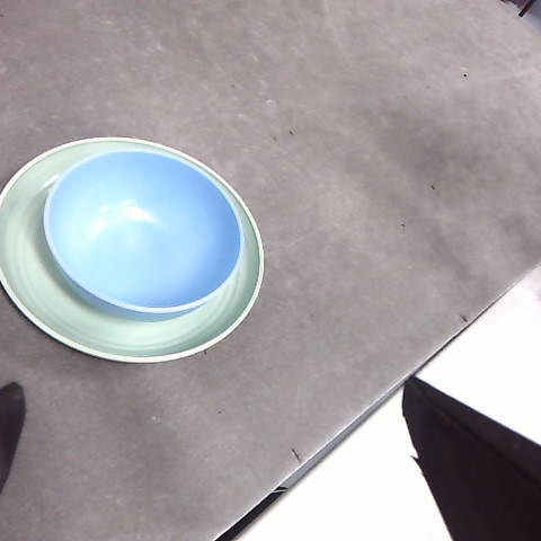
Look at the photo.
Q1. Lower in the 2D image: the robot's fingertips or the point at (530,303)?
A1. the robot's fingertips

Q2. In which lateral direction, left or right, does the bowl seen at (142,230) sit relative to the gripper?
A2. left

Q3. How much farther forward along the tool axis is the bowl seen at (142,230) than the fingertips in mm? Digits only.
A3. 290

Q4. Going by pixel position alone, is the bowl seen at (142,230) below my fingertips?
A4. no

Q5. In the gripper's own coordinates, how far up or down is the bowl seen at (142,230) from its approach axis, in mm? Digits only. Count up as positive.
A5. -42

